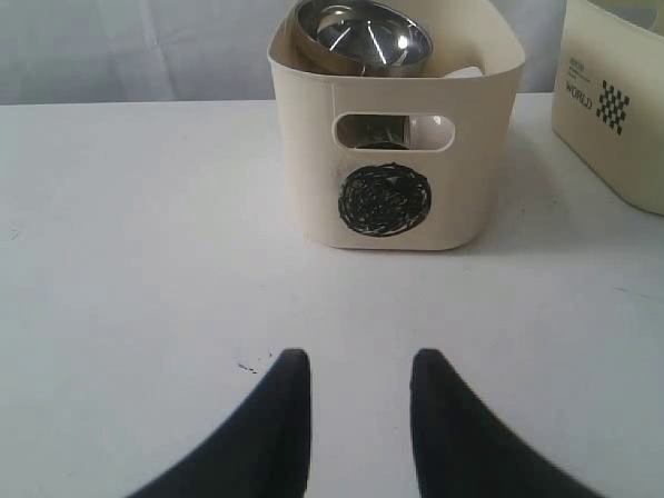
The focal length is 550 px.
[request] tool tip to the shiny steel bowl located at (x=349, y=38), in tool frame
Report lengths in millimetres. A rough figure will do.
[reply] Left 6mm, up 70mm, forward 414mm
[request] The gripper must shift which way to line up with the circle-marked bin located at (x=424, y=199), left or right?
[reply] Right
